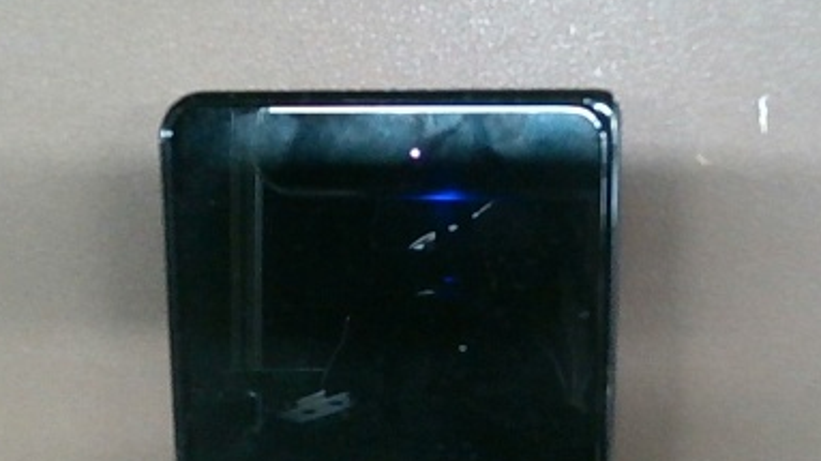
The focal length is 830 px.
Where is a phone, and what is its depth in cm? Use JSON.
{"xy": [393, 260], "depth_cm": 12.6}
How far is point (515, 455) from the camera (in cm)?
12.9
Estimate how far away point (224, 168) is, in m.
0.13
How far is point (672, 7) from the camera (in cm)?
13.3
